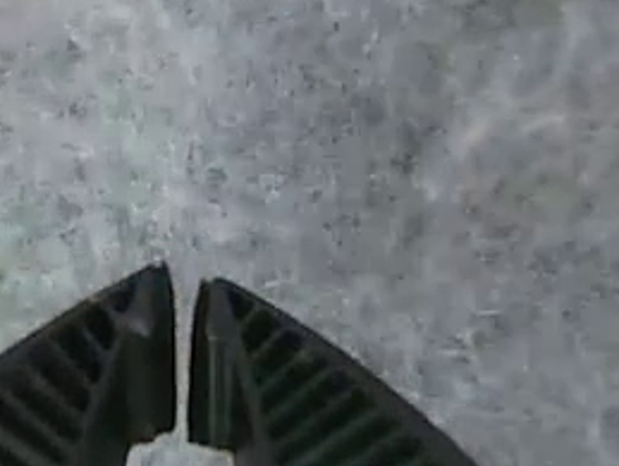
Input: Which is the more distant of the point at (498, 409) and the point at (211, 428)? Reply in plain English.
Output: Between the point at (498, 409) and the point at (211, 428), the more distant from the lens is the point at (498, 409).
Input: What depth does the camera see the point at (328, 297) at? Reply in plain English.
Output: The depth at the point at (328, 297) is 6.4 inches.
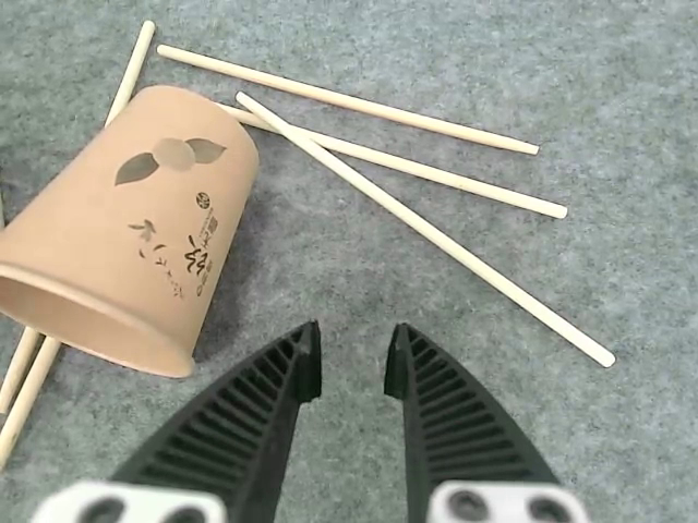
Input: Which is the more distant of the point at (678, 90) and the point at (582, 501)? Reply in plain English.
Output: Between the point at (678, 90) and the point at (582, 501), the more distant from the lens is the point at (678, 90).
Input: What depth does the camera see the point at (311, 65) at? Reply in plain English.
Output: The depth at the point at (311, 65) is 9.8 inches.
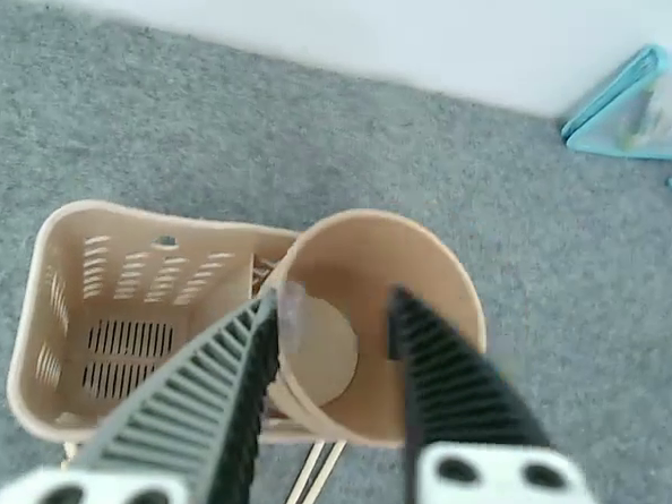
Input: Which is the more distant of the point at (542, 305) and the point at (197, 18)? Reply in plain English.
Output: Between the point at (542, 305) and the point at (197, 18), the more distant from the lens is the point at (542, 305).
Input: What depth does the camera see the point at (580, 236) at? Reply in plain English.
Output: The depth at the point at (580, 236) is 17.3 inches.
